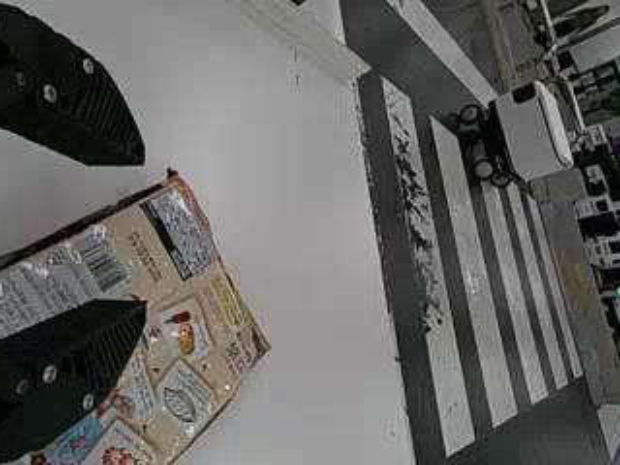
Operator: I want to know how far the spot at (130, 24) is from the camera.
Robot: 0.36 m
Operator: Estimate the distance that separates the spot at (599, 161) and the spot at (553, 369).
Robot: 4.86 m
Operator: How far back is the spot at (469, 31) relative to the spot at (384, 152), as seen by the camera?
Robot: 2.78 m
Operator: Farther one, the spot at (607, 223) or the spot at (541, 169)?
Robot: The spot at (607, 223)
